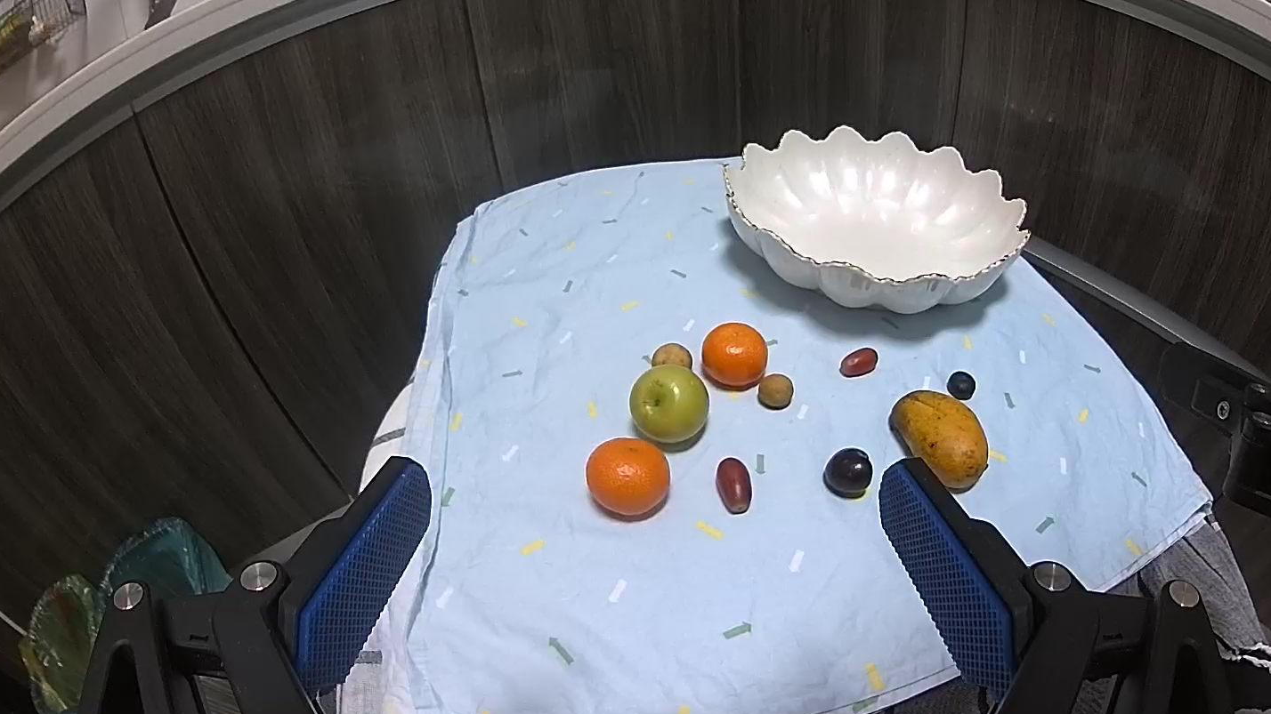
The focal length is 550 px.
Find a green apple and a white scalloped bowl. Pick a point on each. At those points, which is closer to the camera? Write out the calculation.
Green apple: pixel (668, 401), depth ≈ 31.6 cm
White scalloped bowl: pixel (891, 225), depth ≈ 51.9 cm
Compare the depths: 31.6 < 51.9
Answer: green apple
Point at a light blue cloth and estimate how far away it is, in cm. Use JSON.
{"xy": [777, 618], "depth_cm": 23.8}
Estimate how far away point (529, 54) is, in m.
0.618
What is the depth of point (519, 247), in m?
0.531
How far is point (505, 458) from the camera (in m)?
0.333
